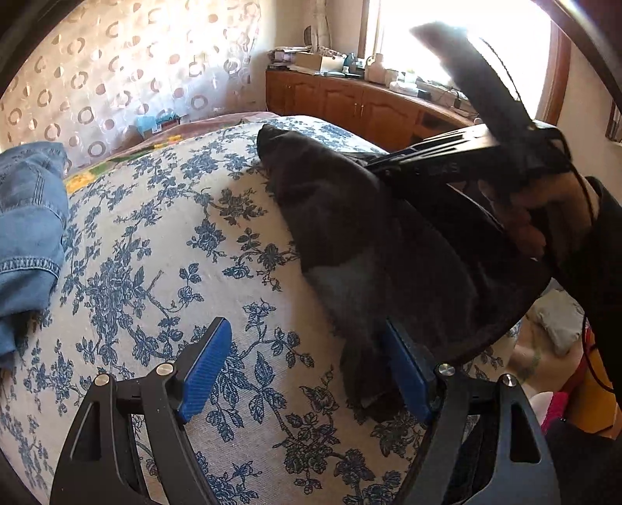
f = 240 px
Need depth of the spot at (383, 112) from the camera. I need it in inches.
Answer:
around 44.4 inches
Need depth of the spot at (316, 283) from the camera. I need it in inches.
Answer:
around 6.2 inches
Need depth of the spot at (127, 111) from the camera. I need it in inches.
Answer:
around 46.1 inches
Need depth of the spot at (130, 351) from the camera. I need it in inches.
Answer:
around 4.5 inches
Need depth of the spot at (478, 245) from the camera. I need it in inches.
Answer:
around 6.2 inches
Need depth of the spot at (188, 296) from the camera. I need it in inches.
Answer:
around 5.7 inches
